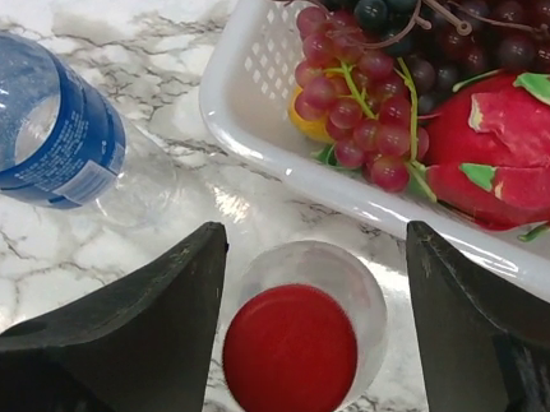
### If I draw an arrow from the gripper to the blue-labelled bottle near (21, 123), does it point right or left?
Left.

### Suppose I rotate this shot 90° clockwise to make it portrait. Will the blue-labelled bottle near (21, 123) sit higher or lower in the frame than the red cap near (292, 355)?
Higher.

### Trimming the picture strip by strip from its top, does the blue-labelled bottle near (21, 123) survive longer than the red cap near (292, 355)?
No.

